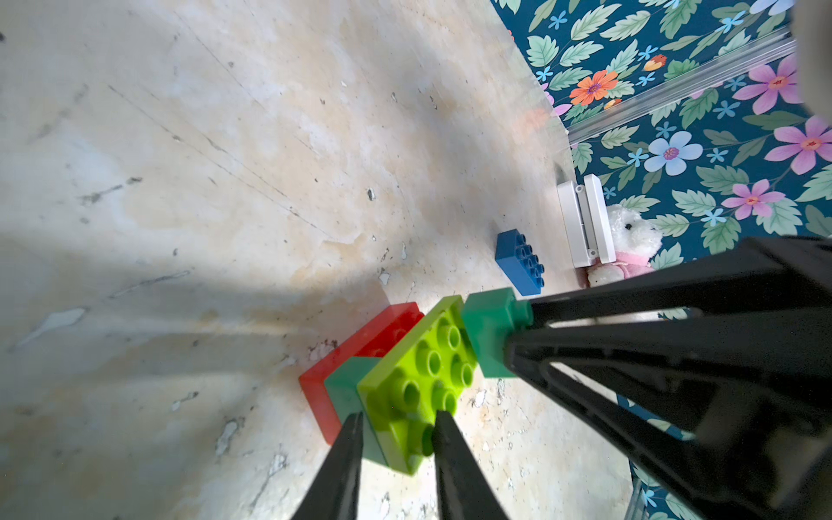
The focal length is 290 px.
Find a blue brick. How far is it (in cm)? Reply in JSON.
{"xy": [515, 258], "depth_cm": 25.6}
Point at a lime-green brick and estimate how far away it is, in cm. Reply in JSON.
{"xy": [417, 381], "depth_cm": 9.1}
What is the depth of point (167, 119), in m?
0.100
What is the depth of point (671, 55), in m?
0.562
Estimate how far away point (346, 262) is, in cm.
14.4
